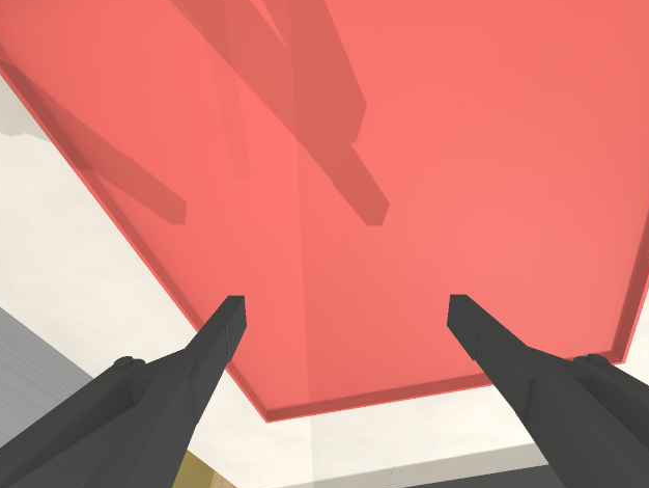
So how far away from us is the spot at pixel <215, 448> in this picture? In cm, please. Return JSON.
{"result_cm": 29.4}
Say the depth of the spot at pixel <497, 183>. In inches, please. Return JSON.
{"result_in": 5.8}
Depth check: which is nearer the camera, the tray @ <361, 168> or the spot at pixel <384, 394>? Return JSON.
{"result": "tray @ <361, 168>"}
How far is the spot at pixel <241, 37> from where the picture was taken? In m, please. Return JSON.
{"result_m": 0.117}
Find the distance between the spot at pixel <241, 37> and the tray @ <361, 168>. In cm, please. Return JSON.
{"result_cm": 7.3}
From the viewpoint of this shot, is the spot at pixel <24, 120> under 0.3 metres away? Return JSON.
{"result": true}
